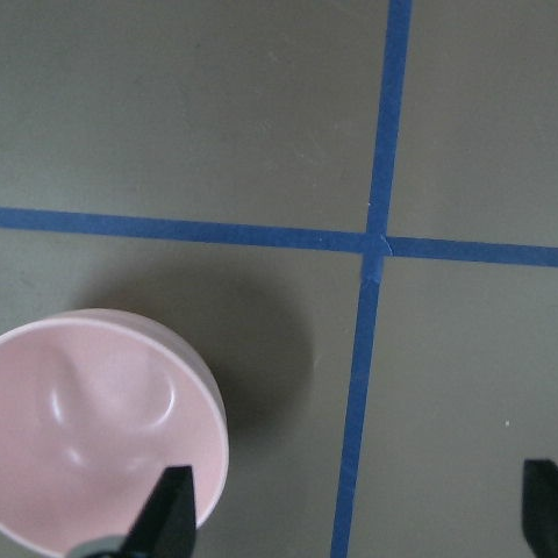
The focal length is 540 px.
Query: How far are you from the bowl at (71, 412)? Measure from the fingertips.
Result: approx. 7.2 in
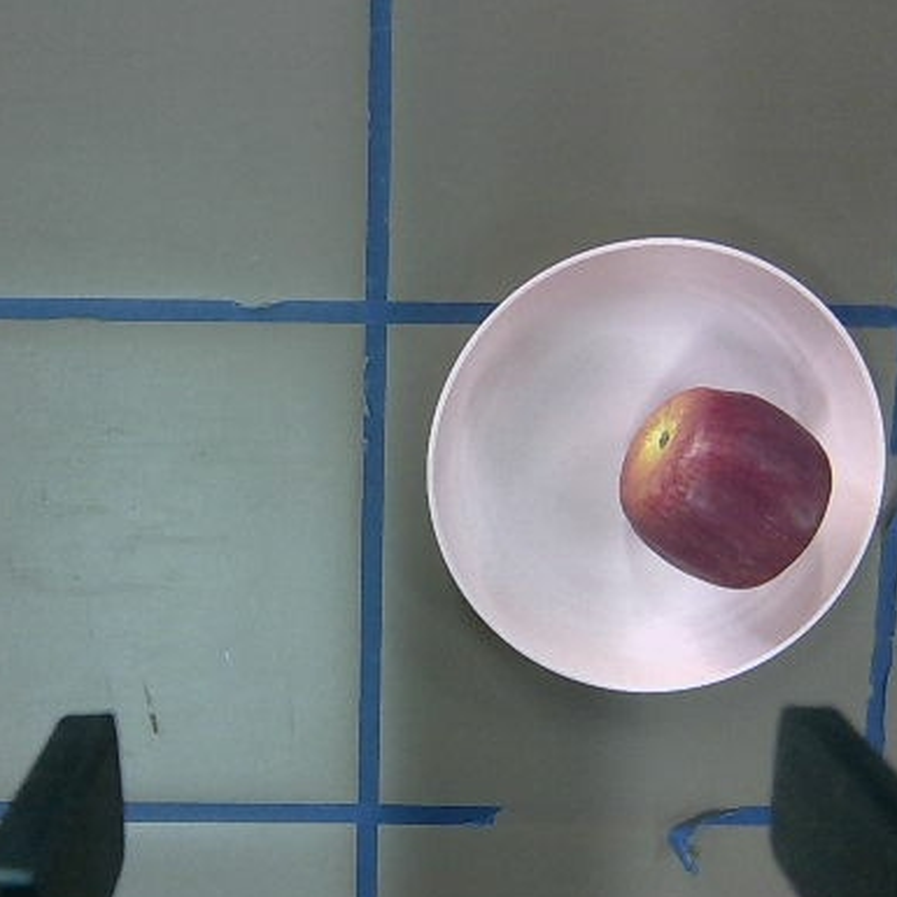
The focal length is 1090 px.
Query: How far are you from the pink plate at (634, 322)? Measure from the fingertips.
Result: approx. 14.0 in
